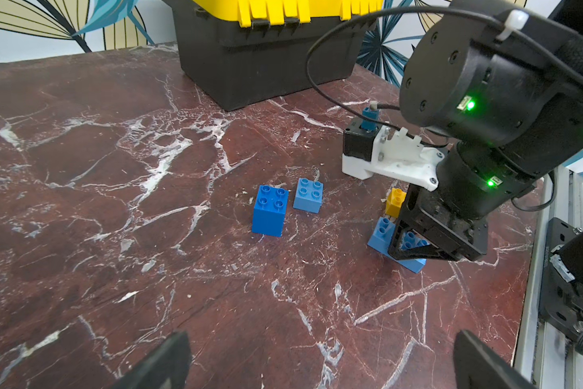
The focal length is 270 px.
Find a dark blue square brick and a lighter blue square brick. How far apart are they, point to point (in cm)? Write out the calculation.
Dark blue square brick: pixel (269, 215), depth ≈ 27.9 cm
Lighter blue square brick: pixel (308, 194), depth ≈ 32.8 cm
Gap in the image plane ≈ 4.4 cm
Depth gap = 32.8 - 27.9 = 4.9 cm
Distance = sqrt(gap in the image plane^2 + depth gap^2) = sqrt(4.4^2 + 4.9^2) = 6.6 cm
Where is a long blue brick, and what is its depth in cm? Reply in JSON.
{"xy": [381, 234], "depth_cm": 31.5}
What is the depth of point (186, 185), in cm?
31.7
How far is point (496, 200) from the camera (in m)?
0.21
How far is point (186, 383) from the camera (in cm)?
19.8
